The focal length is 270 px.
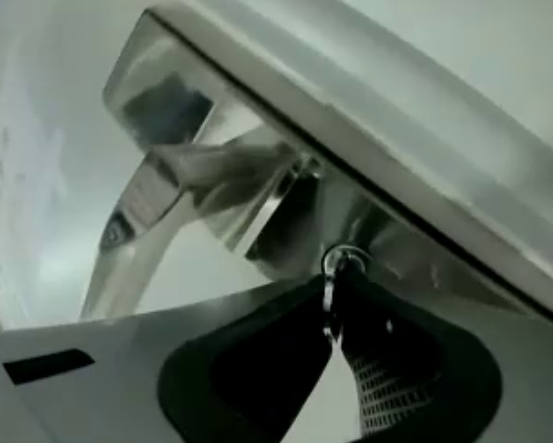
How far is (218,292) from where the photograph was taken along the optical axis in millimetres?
174

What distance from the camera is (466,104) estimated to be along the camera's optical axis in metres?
0.066

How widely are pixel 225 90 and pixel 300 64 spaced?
5.4 centimetres

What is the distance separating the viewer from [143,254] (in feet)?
0.333

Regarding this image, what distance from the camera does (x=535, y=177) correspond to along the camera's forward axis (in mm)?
63

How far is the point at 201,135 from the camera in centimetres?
14.1

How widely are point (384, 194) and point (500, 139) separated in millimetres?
55

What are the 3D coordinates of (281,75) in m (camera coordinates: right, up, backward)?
(0.001, 0.069, -0.120)

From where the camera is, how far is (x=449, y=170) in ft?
0.249

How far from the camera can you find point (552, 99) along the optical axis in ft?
0.169

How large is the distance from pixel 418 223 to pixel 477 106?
58 mm

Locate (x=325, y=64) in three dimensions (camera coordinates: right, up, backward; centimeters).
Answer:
(1.6, 5.3, -8.2)

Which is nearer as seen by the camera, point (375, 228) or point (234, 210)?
point (375, 228)

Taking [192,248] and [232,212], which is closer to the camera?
[232,212]

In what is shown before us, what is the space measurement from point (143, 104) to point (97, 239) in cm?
12.3

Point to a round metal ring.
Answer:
[342,263]

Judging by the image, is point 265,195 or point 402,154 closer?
point 402,154

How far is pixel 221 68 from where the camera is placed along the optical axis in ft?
0.434
